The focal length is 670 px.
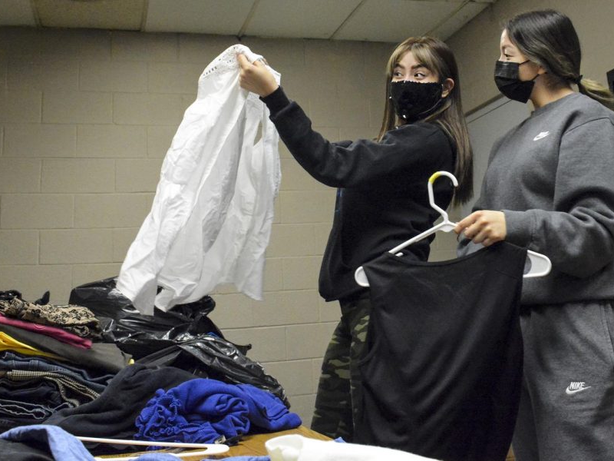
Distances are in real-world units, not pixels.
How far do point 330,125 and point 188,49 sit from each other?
0.94 meters

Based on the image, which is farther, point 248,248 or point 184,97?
point 184,97

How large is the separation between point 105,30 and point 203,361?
8.34 feet

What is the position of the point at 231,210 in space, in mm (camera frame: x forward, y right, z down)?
(1954, -220, -57)

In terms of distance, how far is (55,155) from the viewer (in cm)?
365

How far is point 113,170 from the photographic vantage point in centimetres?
370

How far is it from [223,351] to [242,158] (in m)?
0.57

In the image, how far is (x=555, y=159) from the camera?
1.48 meters

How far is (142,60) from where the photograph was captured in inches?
150

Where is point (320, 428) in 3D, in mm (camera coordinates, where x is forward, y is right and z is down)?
(1711, 34, 503)

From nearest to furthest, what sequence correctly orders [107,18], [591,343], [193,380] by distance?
[591,343] → [193,380] → [107,18]

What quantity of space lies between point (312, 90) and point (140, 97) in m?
1.01

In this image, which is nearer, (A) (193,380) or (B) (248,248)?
(A) (193,380)

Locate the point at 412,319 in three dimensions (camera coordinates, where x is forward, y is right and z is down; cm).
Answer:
(146, 23, 19)

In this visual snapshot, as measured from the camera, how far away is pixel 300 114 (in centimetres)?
163

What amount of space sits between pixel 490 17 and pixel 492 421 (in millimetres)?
2866

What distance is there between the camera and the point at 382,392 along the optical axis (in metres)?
1.44

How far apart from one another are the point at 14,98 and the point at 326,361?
2.71 meters

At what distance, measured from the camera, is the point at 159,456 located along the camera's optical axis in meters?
1.02

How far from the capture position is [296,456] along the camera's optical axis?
2.60ft

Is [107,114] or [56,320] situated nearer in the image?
[56,320]

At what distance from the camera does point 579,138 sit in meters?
1.43

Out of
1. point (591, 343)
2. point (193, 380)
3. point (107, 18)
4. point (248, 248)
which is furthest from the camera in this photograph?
point (107, 18)
